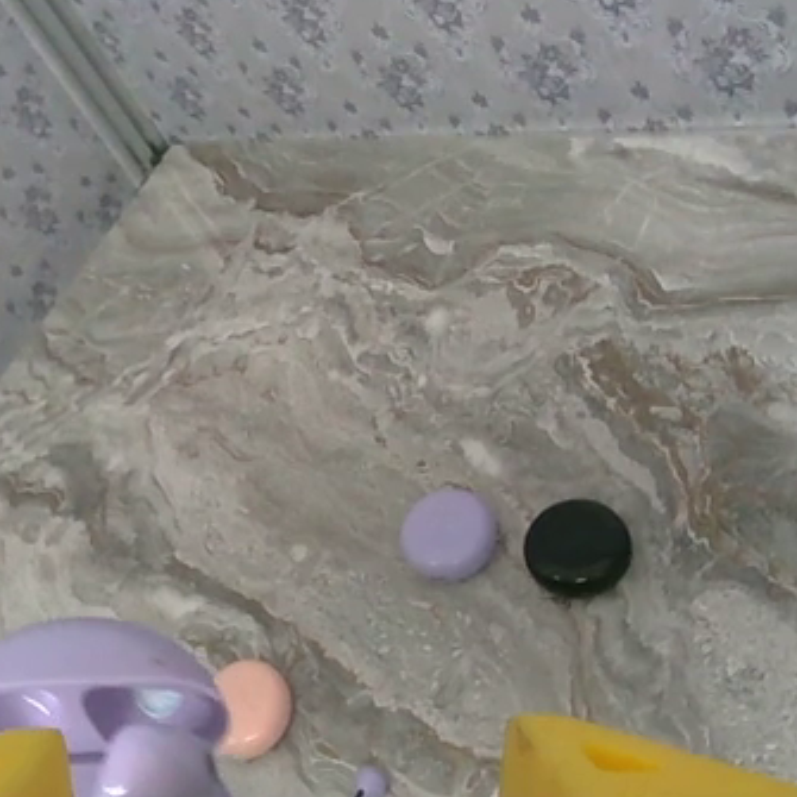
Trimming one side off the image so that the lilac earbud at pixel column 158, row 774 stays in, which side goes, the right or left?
Right.
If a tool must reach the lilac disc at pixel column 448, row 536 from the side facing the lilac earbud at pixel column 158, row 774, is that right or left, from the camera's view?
Left.
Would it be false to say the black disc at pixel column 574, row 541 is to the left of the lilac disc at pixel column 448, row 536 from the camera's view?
Yes.
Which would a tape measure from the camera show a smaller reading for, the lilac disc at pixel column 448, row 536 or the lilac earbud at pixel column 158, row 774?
The lilac earbud.
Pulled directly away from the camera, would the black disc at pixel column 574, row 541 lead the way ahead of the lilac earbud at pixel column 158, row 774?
Yes.
